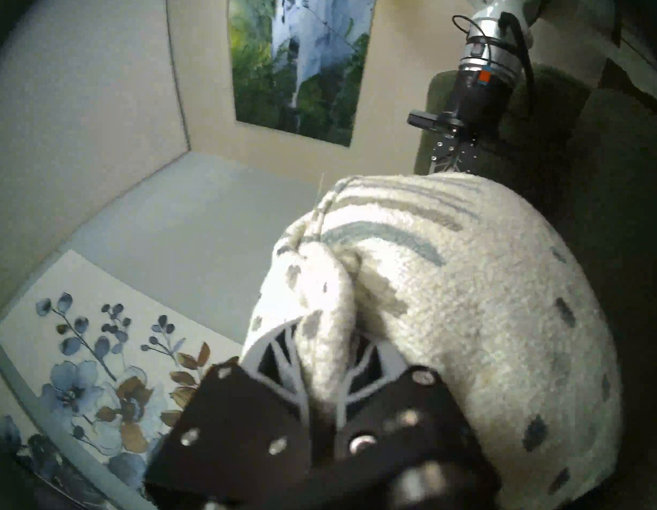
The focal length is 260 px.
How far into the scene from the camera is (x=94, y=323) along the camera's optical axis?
90.8 centimetres

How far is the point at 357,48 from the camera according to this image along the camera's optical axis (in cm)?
118.1

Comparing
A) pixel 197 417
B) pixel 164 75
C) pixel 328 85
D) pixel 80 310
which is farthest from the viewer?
pixel 164 75

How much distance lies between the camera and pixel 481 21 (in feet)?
0.755

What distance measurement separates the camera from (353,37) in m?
1.145

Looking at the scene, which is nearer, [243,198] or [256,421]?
[256,421]

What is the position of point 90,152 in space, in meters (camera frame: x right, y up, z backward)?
(-1.339, 0.575, -1.211)

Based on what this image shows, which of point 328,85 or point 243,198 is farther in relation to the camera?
point 243,198

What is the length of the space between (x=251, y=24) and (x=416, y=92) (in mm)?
969

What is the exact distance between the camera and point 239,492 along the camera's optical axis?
44 millimetres

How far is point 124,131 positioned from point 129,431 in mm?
1608

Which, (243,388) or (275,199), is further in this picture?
(275,199)

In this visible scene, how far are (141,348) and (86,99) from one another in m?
1.323

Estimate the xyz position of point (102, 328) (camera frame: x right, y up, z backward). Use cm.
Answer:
(-90.5, -29.7, -90.5)

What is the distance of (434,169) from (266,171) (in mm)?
1703

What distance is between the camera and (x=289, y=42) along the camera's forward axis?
1238 millimetres

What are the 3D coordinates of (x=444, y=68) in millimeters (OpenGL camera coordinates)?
(562, 897, -1125)

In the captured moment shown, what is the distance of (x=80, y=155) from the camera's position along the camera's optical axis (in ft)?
3.793

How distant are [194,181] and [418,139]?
1440mm

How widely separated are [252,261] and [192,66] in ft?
4.510

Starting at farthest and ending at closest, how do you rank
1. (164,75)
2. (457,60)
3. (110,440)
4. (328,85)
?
(164,75), (328,85), (457,60), (110,440)

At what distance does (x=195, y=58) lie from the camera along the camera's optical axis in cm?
143.5

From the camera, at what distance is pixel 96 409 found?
2.335 feet
